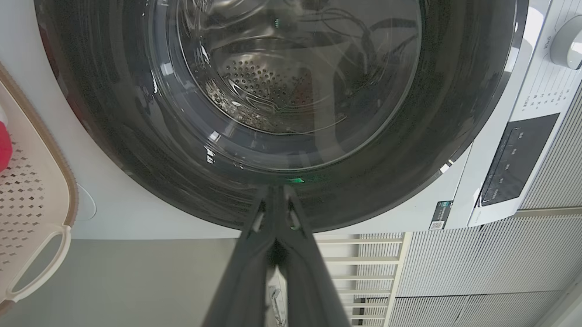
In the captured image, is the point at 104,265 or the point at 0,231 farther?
the point at 104,265

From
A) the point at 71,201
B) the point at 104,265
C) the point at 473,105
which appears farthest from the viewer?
the point at 104,265

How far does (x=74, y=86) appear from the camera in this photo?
0.988ft

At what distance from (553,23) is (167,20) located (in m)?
0.415

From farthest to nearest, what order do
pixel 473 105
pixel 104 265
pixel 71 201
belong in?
pixel 104 265, pixel 71 201, pixel 473 105

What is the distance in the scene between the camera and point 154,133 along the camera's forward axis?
0.341 meters

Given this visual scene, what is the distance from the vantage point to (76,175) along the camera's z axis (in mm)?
429

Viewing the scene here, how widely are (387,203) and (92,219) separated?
486 mm

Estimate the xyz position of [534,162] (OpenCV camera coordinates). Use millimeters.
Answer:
(339, -1, 398)

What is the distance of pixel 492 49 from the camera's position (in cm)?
25.9

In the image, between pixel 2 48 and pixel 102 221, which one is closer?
pixel 2 48

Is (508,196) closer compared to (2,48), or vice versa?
(2,48)

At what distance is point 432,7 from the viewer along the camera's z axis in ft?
0.882

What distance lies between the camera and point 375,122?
362 millimetres

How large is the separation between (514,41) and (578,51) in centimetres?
10.7

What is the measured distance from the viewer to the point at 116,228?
0.502m

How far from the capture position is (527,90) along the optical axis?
1.085 feet

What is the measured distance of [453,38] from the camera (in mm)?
271

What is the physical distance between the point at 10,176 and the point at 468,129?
1.982ft

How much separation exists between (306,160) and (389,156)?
0.109m

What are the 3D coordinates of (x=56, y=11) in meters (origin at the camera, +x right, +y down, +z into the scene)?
(-0.228, -0.147, 0.254)

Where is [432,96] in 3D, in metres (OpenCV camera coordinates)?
(0.157, -0.074, 0.315)

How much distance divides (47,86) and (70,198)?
0.549 feet
